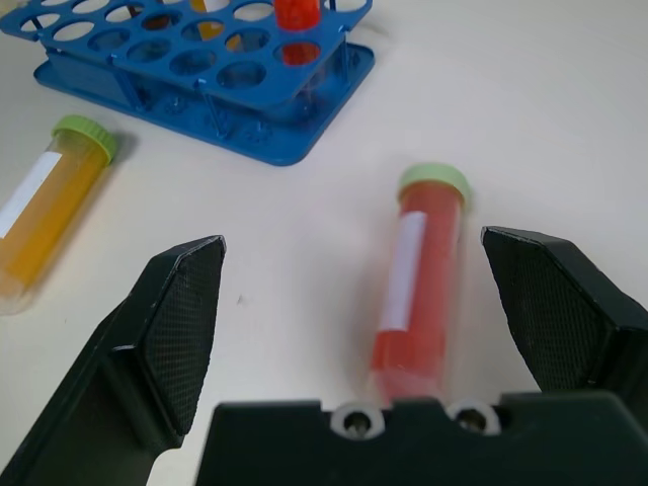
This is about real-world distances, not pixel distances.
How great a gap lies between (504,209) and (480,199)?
13 mm

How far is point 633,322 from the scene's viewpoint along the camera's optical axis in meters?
0.061

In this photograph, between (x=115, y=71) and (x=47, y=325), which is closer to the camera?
(x=47, y=325)

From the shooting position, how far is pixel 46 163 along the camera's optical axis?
0.726 feet

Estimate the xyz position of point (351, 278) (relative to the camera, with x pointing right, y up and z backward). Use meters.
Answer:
(0.016, -0.018, -0.198)

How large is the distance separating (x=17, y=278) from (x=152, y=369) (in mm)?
185

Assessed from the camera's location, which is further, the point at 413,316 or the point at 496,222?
the point at 496,222

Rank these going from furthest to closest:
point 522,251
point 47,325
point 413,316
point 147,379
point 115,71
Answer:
1. point 115,71
2. point 47,325
3. point 413,316
4. point 522,251
5. point 147,379

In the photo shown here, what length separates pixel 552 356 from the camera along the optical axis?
0.075m

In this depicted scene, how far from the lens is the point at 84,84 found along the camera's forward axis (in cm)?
27.9

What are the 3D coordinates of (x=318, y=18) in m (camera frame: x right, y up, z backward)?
(-0.001, 0.136, -0.243)

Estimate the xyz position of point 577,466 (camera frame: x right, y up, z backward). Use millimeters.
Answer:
(29, -25, -44)

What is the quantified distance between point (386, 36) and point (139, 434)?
31.8 centimetres

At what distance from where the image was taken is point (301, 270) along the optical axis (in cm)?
20.3

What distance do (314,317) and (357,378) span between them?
34mm

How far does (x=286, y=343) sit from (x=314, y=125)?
0.140 metres

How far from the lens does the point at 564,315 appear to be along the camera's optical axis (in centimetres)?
7.1

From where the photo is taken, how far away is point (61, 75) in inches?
11.15

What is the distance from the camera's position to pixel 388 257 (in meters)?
0.203

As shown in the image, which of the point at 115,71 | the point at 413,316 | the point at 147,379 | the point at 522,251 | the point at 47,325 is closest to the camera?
the point at 147,379

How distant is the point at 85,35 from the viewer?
0.261 m

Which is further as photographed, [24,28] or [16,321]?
[24,28]

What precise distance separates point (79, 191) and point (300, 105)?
5.53 inches
